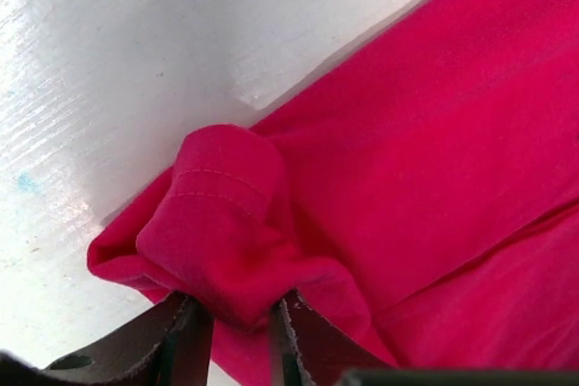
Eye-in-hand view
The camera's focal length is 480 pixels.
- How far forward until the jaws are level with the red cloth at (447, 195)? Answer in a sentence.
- The forward distance from the fingertips along the tool axis to the red cloth at (447, 195) is 1 inch.
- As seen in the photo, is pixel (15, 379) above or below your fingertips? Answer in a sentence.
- Pixel (15, 379) appears below the fingertips in the photo.
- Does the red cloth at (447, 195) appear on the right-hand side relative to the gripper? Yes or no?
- Yes.
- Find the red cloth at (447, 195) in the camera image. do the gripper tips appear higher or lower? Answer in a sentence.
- The gripper tips are lower in the camera image.
